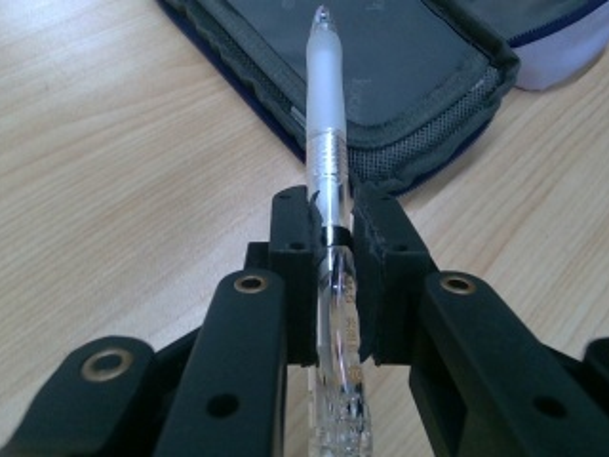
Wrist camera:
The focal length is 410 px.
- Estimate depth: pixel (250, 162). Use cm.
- 19 cm
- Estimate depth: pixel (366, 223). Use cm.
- 10 cm
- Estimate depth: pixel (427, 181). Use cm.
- 20 cm
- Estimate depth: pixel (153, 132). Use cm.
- 20 cm
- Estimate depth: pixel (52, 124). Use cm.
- 19 cm
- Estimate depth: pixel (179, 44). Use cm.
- 22 cm
